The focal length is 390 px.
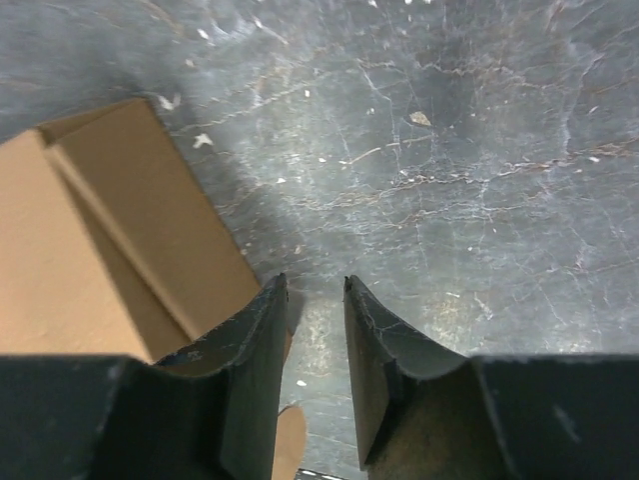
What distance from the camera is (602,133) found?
15.8cm

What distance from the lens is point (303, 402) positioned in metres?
0.328

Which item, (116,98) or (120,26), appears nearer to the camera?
(120,26)

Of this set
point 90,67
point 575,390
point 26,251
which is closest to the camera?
point 575,390

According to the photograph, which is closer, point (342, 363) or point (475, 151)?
point (475, 151)

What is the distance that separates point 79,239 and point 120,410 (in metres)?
0.156

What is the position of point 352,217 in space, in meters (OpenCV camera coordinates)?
(0.018, -0.013, 0.210)

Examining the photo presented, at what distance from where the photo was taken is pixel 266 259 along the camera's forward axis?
0.244m

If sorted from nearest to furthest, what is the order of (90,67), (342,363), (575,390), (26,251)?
(575,390) → (26,251) → (90,67) → (342,363)

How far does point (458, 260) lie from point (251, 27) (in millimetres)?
153

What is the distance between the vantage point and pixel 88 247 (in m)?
0.162

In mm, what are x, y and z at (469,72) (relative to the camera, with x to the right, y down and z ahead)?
(61, -68, 157)

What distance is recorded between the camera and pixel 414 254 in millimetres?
215

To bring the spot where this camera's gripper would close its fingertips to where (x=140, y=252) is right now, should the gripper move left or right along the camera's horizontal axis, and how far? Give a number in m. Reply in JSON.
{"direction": "left", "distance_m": 0.079}

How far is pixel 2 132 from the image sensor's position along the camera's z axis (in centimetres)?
23.6

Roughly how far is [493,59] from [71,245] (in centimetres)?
19.0

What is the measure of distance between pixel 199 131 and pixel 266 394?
0.515 feet

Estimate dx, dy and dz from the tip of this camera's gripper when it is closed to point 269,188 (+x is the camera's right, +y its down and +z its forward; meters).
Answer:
(-0.026, -0.046, 0.063)

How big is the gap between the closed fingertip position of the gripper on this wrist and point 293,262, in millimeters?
91

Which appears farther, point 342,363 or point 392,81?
point 342,363

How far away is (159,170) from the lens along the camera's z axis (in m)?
0.196

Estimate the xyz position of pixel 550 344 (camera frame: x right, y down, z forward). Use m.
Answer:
(0.136, 0.061, 0.228)

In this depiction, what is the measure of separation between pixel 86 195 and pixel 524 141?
187mm

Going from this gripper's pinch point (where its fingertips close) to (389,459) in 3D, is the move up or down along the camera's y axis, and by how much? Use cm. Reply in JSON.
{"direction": "down", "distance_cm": 2.2}

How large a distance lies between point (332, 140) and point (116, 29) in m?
0.115

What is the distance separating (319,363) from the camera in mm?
291

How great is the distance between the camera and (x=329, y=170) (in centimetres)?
19.8
